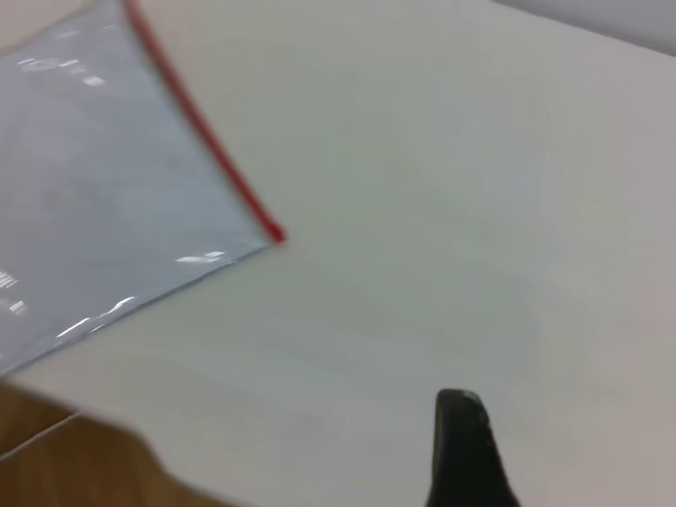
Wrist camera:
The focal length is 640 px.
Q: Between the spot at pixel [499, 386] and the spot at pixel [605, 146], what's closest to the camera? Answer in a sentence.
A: Between the spot at pixel [499, 386] and the spot at pixel [605, 146], the one that comes first in depth is the spot at pixel [499, 386].
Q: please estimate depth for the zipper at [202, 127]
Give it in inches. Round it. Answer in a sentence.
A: The zipper at [202, 127] appears at a camera distance of 24 inches.
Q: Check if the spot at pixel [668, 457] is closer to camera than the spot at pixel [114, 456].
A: Yes.
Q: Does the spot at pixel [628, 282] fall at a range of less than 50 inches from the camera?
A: Yes.
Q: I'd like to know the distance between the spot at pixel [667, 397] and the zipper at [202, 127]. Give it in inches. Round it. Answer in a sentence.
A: The spot at pixel [667, 397] and the zipper at [202, 127] are 18 inches apart.
